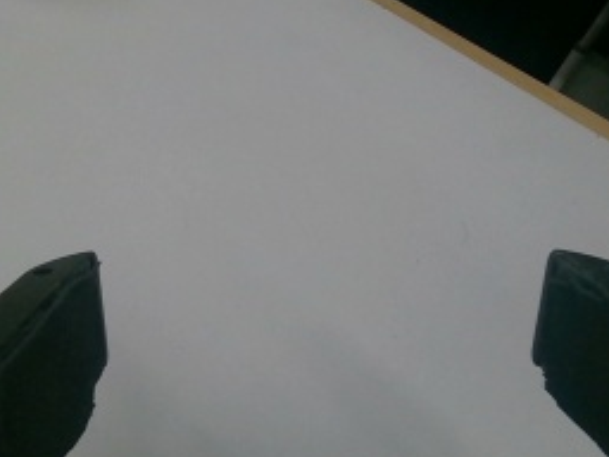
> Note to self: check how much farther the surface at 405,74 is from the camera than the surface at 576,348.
The surface at 405,74 is 28.4 centimetres farther back.
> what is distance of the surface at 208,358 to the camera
16.7 centimetres or so.
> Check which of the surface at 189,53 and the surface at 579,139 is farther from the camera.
The farther one is the surface at 579,139.
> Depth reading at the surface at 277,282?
Roughly 19.9 centimetres from the viewpoint.
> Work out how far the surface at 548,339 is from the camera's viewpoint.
It's 9.3 centimetres away.
